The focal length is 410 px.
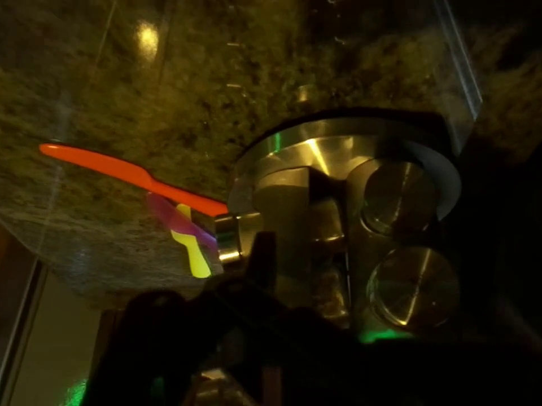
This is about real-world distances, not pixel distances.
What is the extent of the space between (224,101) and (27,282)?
1.973 feet

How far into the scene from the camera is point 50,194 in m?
0.377

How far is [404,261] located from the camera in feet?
0.719

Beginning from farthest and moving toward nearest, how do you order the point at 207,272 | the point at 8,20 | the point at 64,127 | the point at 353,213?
the point at 207,272 → the point at 64,127 → the point at 353,213 → the point at 8,20

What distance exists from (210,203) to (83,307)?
40.5 centimetres

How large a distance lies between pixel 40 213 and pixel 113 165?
0.120m

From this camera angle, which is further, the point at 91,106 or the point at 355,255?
the point at 91,106

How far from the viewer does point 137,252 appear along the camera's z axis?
48.3cm

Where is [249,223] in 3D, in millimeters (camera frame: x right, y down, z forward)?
(-14, 14, 288)

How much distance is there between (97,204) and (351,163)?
237 millimetres

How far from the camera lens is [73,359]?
645mm

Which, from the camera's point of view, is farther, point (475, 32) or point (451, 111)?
point (451, 111)

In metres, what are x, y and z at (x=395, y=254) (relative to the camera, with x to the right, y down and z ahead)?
(0.069, 0.028, 0.222)

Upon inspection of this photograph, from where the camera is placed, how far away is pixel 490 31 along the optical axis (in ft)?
0.748

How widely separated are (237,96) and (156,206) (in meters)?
0.156

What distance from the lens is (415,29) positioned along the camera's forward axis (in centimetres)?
22.8

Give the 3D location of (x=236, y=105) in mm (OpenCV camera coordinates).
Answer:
(-22, -65, 281)

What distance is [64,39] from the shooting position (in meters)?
0.238

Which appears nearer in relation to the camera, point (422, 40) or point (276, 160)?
point (422, 40)

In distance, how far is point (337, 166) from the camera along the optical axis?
0.969ft

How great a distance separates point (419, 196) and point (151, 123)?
187 millimetres

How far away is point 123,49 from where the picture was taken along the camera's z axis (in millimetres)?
242

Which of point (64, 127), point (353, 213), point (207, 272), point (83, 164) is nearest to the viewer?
point (353, 213)
